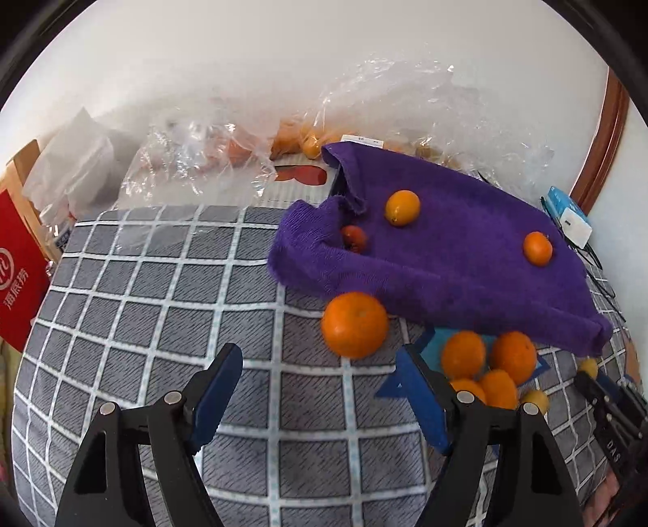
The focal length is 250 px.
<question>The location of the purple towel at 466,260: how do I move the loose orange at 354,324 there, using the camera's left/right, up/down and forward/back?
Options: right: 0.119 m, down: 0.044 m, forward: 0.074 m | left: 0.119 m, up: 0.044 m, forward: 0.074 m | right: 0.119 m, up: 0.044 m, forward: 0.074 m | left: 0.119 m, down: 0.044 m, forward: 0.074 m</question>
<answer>right: 0.119 m, up: 0.044 m, forward: 0.074 m</answer>
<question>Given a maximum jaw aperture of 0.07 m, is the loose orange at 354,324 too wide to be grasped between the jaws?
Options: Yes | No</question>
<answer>No</answer>
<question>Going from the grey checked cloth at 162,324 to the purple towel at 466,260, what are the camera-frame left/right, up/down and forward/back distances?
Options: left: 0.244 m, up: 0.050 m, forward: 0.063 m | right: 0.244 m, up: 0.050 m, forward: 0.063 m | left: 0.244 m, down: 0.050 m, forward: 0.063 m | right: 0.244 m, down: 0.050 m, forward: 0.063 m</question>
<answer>right: 0.244 m, up: 0.050 m, forward: 0.063 m</answer>
